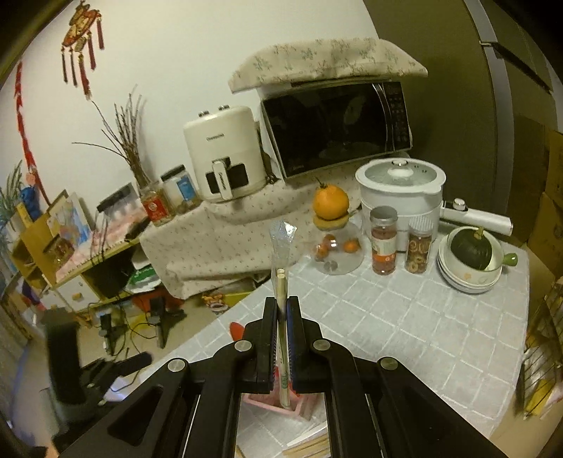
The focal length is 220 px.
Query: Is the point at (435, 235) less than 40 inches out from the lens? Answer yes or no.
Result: Yes
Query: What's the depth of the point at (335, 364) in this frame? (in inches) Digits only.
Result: 2.6
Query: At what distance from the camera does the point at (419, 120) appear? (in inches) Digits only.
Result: 24.4
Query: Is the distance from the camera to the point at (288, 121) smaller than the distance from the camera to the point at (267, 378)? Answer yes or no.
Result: No
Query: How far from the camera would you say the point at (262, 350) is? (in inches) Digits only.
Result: 3.0
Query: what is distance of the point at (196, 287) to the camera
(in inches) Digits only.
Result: 30.7
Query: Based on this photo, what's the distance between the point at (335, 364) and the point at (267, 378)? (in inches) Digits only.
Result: 0.9
